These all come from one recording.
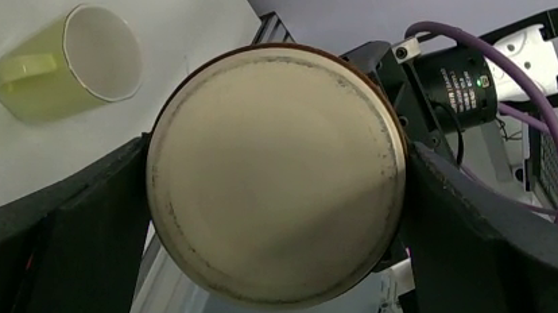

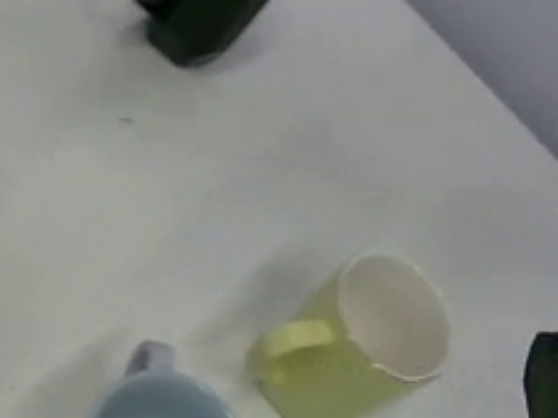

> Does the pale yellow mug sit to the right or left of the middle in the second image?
right
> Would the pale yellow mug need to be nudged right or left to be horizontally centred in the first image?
right
